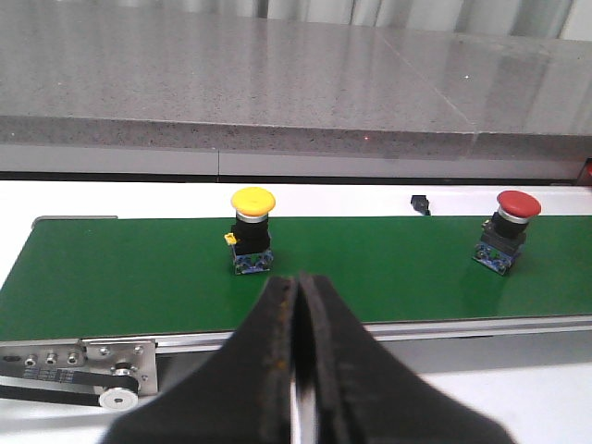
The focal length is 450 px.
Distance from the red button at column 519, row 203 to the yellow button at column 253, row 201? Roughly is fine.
about 9 inches

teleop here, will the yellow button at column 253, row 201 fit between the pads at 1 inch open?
no

